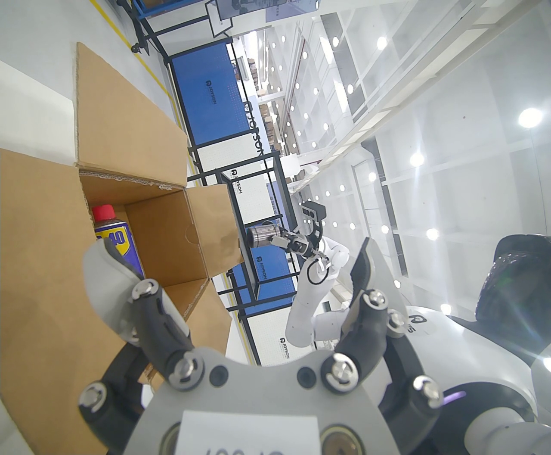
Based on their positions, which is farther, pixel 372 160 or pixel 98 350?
pixel 372 160

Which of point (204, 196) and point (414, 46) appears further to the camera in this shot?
point (414, 46)

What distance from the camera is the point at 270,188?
3251 mm

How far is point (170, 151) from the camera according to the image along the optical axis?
0.380m

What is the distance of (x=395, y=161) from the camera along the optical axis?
4731 millimetres

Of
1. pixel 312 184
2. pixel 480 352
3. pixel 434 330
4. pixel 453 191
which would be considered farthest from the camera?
pixel 312 184

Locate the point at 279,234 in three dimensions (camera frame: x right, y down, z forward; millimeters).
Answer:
(43, 8, 547)

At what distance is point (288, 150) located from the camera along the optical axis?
646.7 cm

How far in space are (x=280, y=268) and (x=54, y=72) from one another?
3136 mm

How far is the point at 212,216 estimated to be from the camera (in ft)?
1.723

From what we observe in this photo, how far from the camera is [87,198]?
31.4 centimetres

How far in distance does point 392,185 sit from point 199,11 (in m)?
5.004

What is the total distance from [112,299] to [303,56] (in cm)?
711.5

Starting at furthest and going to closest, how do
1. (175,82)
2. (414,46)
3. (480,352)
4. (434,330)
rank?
(414,46) > (175,82) > (434,330) > (480,352)

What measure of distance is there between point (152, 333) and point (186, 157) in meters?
0.462

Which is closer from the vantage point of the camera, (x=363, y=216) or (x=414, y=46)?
(x=414, y=46)

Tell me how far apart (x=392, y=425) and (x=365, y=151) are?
637.0cm

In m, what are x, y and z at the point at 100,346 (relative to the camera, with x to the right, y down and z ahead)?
(-0.132, 0.094, 0.159)

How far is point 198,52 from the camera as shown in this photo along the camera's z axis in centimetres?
294.5

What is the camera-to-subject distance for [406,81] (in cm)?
375.9

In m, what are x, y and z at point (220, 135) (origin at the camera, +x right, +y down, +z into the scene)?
(-0.649, -1.454, 3.109)

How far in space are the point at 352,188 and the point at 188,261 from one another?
635.1 cm

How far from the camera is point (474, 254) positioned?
12.506 feet
